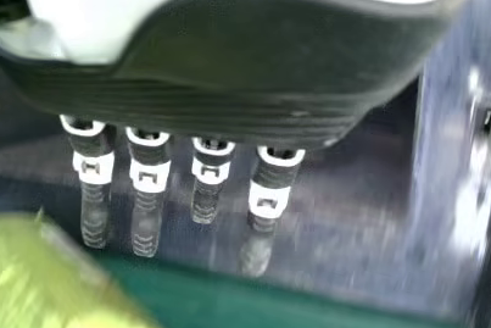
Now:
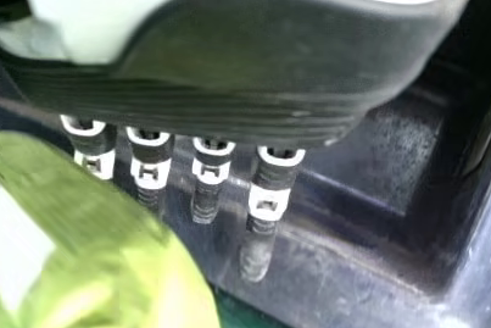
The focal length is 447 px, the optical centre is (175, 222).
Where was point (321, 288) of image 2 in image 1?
[296, 246]
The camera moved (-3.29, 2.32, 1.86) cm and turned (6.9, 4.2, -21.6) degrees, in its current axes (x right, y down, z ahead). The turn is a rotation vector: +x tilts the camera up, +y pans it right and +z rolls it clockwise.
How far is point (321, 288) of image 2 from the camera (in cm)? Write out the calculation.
In image 1: (296, 246)
Lens distortion: too large to triangulate
Depth ≈ 18.0 cm
